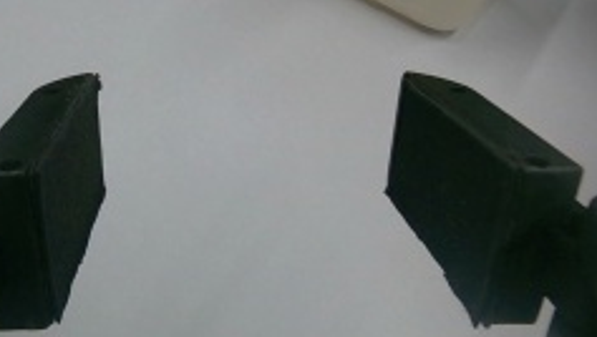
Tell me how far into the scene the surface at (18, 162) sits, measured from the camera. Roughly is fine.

Roughly 71 mm

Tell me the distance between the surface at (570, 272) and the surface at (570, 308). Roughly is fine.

Roughly 5 mm

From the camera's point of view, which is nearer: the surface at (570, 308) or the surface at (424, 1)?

The surface at (570, 308)

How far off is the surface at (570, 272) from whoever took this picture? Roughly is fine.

Roughly 81 mm

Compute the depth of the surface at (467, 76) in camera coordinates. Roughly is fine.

Roughly 366 mm

